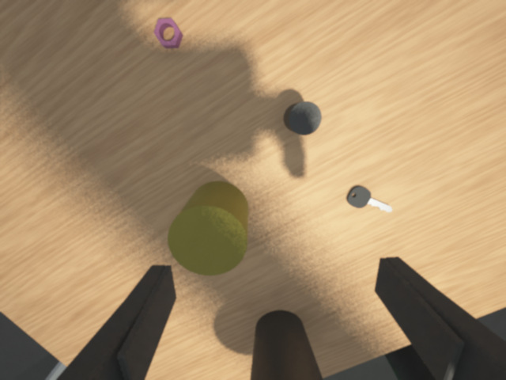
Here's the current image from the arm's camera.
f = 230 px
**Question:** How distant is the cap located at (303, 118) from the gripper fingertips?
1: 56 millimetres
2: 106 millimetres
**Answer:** 2

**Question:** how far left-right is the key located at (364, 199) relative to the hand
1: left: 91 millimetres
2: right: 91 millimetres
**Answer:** 2

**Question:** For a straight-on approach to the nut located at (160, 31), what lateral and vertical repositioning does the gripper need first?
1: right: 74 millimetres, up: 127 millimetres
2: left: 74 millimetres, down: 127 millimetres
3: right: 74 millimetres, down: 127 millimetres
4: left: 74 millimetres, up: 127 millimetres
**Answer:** 4

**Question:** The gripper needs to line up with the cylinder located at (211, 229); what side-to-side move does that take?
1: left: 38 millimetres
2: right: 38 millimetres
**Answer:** 1

